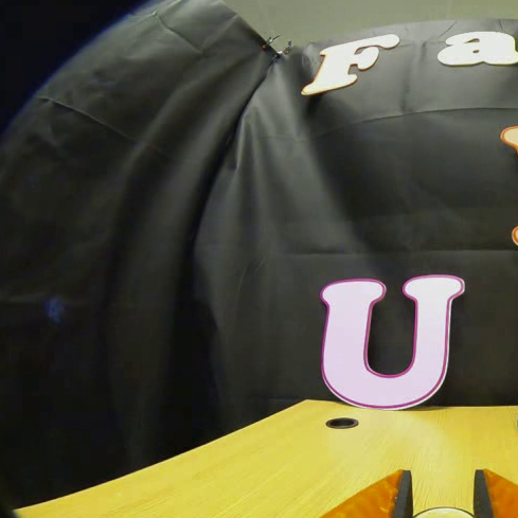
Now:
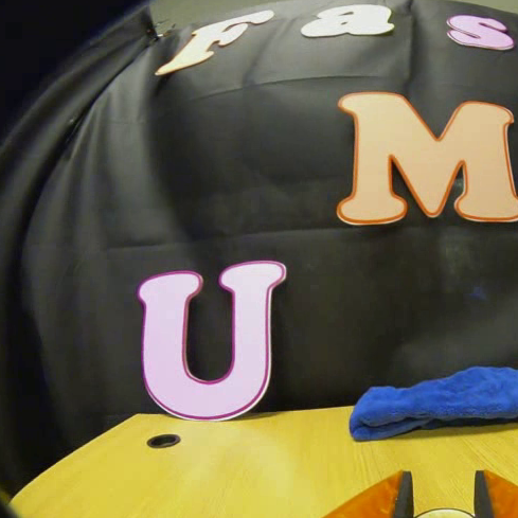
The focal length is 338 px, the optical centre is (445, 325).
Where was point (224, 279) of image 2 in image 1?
[407, 288]
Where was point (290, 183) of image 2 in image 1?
[466, 208]
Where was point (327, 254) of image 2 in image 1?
[501, 272]
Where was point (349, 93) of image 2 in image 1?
[508, 126]
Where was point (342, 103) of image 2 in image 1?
[504, 135]
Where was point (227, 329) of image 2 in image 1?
[408, 332]
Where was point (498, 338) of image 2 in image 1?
out of view
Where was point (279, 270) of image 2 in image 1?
[458, 284]
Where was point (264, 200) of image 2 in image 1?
[443, 222]
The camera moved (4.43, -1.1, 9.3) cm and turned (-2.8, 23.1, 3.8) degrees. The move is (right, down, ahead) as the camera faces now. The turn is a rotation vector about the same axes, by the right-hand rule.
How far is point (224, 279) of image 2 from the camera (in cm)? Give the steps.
Same point in image 1: (407, 288)
Lens distortion: too large to triangulate
Estimated depth ≈ 49.8 cm
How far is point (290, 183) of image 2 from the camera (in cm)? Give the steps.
Same point in image 1: (466, 208)
Lens distortion: too large to triangulate
Estimated depth ≈ 52.2 cm
